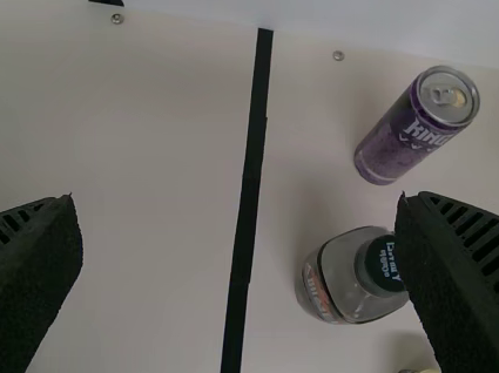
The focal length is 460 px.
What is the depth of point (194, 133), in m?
0.485
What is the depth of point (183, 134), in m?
0.483
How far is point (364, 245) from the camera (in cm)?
31.1
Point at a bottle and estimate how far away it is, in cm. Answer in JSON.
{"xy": [353, 279], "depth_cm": 31.8}
